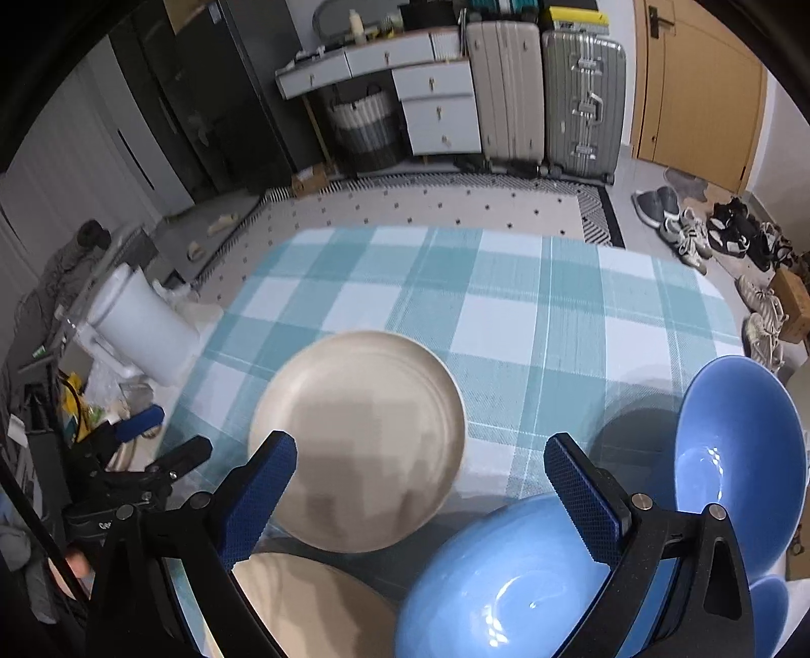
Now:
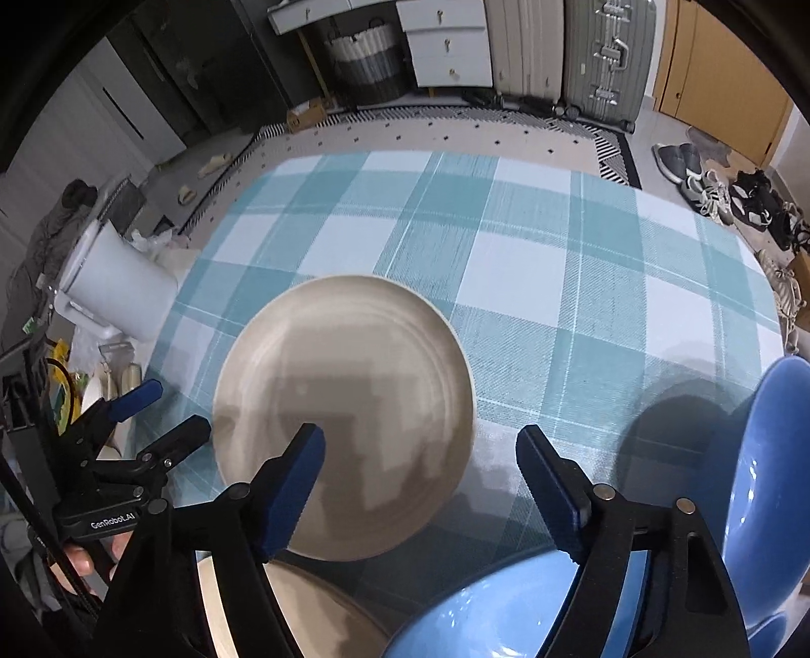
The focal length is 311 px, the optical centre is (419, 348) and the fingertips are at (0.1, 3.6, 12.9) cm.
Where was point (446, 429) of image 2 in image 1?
[442, 445]
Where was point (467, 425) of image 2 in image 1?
[460, 442]
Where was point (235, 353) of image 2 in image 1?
[269, 394]
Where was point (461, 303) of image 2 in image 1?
[455, 351]
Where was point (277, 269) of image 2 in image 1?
[301, 325]
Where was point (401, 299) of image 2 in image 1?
[406, 349]
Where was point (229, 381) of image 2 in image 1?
[263, 418]
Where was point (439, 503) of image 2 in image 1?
[437, 505]
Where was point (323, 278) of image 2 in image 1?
[342, 333]
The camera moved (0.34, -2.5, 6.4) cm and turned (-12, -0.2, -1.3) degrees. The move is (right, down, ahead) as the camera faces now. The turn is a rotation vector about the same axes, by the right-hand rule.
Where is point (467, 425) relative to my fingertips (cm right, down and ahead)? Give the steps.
Match in image 1: (460, 442)
Lens distortion: small
With the camera's turn undone = (460, 442) rotated by (12, 0.2, 1.3) degrees = (458, 375)
Shift in y = 375 − 425 = -50 px
Pixels from centre = 375 − 348 = 27 px
Depth = (focal length × move down − pixels from centre × move ahead) ÷ shift = (311 × (-2.5) − 27 × 6.4) ÷ (-50) = (-777.5 − 172.8) ÷ (-50) = -950.3 ÷ (-50) = 19.0 cm
Right of the camera ≈ 3.0 cm
Down from the camera ≈ 4.9 cm
From the fingertips = (right, down, depth) − fingertips = (3.0, 4.9, 19.0) − (0.1, 3.6, 12.9) = (2.9, 1.3, 6.1) cm
Would the fingertips close on that exact spot? no
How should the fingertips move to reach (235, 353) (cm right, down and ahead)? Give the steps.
Match in image 1: (269, 394)
Lens distortion: too large to triangulate
Depth ≈ 24.4 cm
Right of the camera ≈ -16.5 cm
Down from the camera ≈ 0.4 cm
From the fingertips = (right, down, depth) − fingertips = (-16.5, 0.4, 24.4) − (0.1, 3.6, 12.9) = (-16.6, -3.2, 11.5) cm
Would the fingertips close on that exact spot? no
